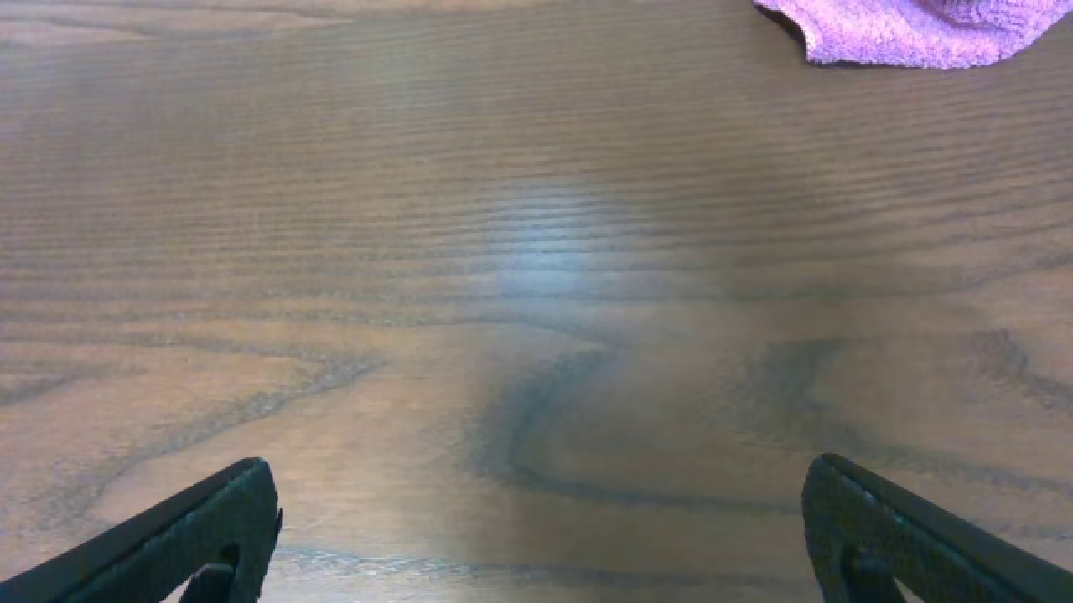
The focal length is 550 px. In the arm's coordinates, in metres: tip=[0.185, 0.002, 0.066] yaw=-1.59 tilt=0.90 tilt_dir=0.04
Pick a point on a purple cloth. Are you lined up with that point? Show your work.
Purple cloth: at (941, 34)
Spot straight below the gripper: (548, 531)
Offset right in the picture ≈ 0.165 m
Offset up in the picture ≈ 0.192 m
Picture right, in the arm's axes = (cos(yaw), sin(yaw)) = (cos(-1.59), sin(-1.59)) = (-0.019, -1.000)
Picture up, in the arm's axes = (-sin(yaw), cos(yaw)) = (1.000, -0.019)
Move = offset right · picture right + offset up · picture up = 0.165 · (-0.019, -1.000) + 0.192 · (1.000, -0.019) = (0.189, -0.169) m
Target = tip + move = (0.185, 0.002) + (0.189, -0.169) = (0.374, -0.167) m
Length of the move = √(0.189² + (-0.169)²) = 0.254 m
Lined up (within 0.02 m)? 0.254 ≥ 0.02, so no
